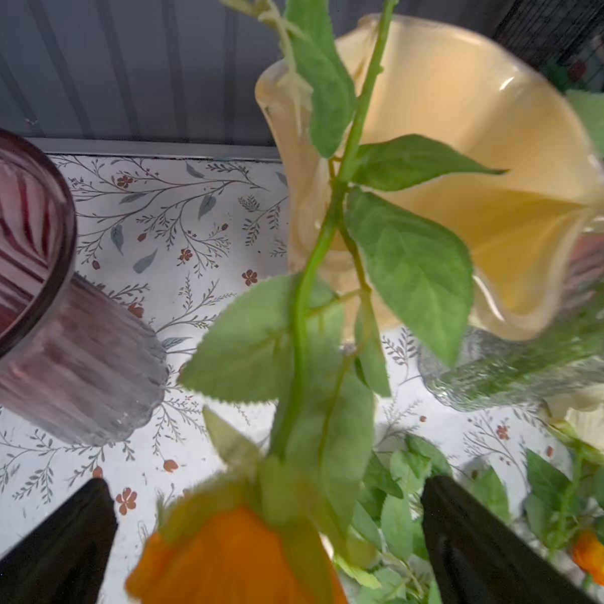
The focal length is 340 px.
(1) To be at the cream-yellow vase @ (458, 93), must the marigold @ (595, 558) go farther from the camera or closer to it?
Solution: Closer.
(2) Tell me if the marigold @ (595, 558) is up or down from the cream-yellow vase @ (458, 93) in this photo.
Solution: Down.
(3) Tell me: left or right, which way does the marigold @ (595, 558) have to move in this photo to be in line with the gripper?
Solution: Left.
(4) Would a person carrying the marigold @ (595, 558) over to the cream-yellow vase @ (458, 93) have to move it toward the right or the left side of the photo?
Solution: Left.
